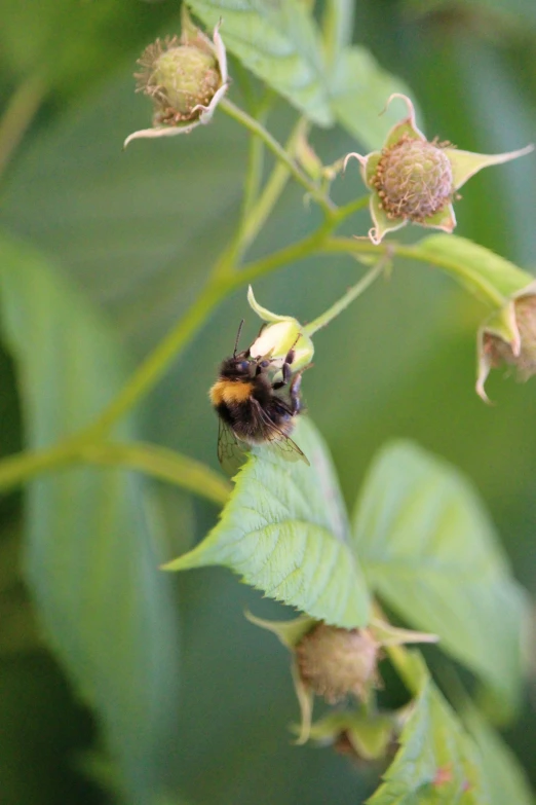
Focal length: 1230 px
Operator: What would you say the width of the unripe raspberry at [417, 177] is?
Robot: Probably around 1.6cm.
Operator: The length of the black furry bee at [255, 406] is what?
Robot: It's about 1.8cm long.
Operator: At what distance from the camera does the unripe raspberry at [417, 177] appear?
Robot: Depth: 13.7cm.
